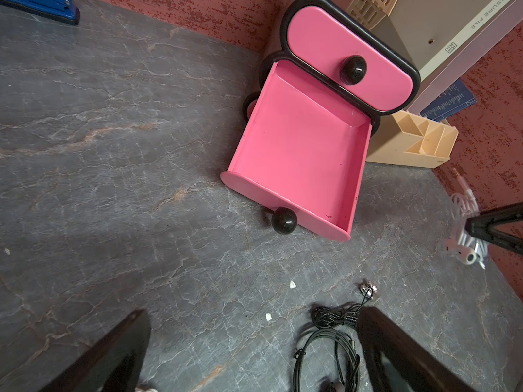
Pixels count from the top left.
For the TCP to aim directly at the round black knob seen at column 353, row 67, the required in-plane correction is 0.116 meters right and 0.096 meters up.
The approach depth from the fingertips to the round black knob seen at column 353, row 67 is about 0.229 meters.
